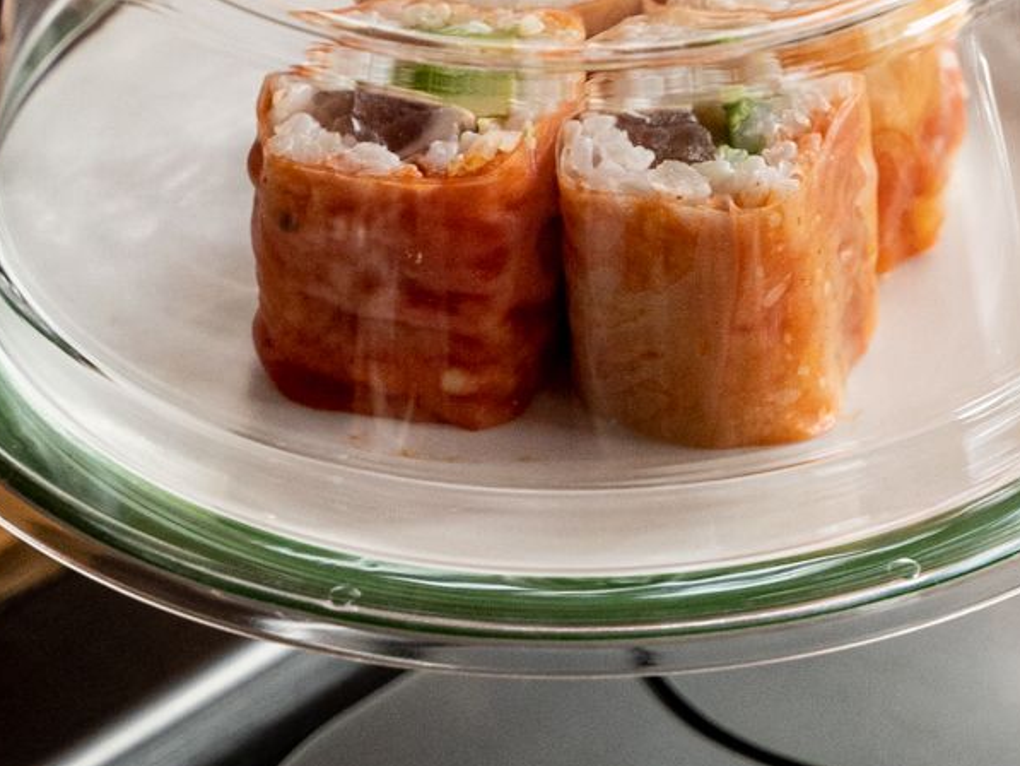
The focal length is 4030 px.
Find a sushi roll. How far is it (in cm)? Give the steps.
Position in the image: (414, 219)
Edge pixels: (386, 411), (436, 0)
Apparent size = √((436 − 386)² + (411 − 0)²) = 414 px
Physical size ≈ 4.1 cm
Distance from the camera = focal length × physical size ÷ apparent size = 4030 × 4.1 ÷ 414 = 39.9 cm
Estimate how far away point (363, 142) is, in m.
0.40
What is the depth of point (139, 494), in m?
0.39
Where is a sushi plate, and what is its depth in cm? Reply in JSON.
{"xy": [496, 578], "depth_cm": 37.8}
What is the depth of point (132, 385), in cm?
40.6
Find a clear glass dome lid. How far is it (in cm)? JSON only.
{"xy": [583, 96], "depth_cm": 39.4}
